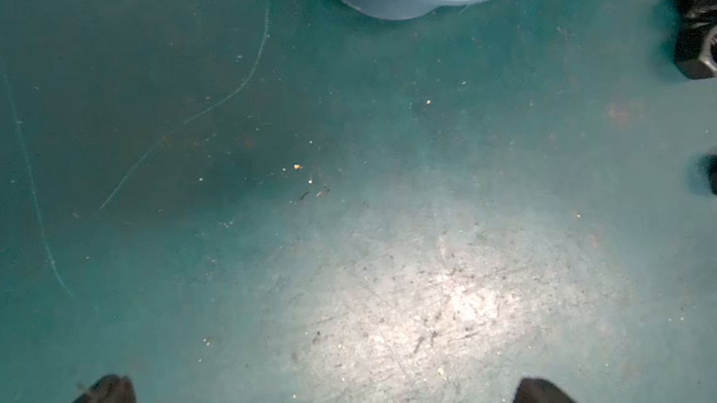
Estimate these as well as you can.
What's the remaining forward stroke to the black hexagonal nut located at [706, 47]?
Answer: roughly 13.7 cm
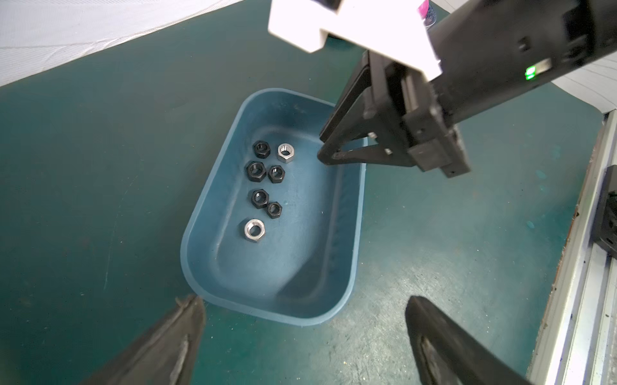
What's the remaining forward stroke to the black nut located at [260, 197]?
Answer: roughly 18.3 cm
